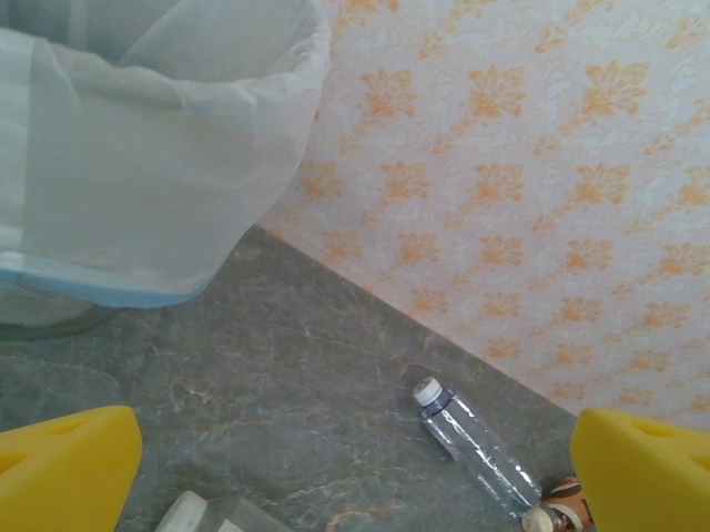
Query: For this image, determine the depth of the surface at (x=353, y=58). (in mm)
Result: about 386 millimetres
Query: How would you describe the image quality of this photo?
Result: Slightly soft and grainy
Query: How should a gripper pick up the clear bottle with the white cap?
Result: Grip it gently across the middle of its body, since thin clear plastic may crush if squeezed hard.
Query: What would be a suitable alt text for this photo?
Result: Yellow gripper fingers above a dark marbled surface with bottles lying on it, beside a lined bin and a floral-patterned wall.
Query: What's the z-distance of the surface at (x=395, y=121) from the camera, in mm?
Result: about 419 millimetres
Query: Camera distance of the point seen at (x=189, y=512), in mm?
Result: about 301 millimetres
